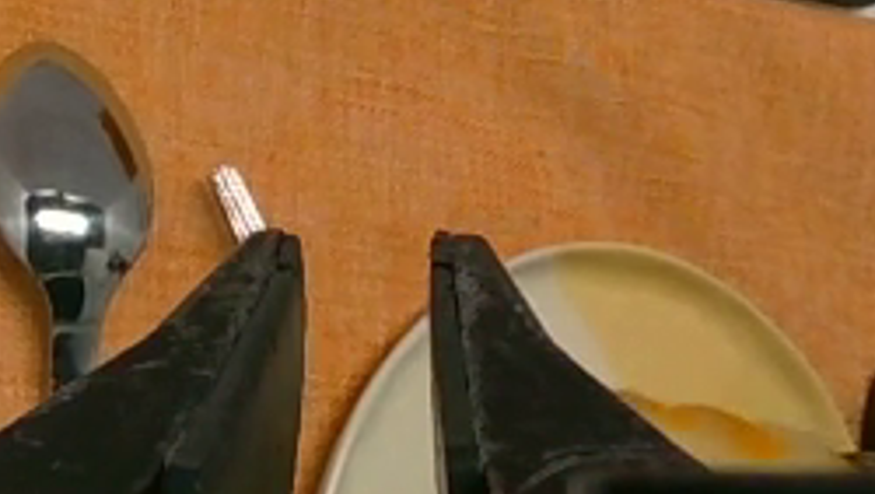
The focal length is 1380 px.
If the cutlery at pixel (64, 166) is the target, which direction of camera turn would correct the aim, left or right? left
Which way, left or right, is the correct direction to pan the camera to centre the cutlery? left
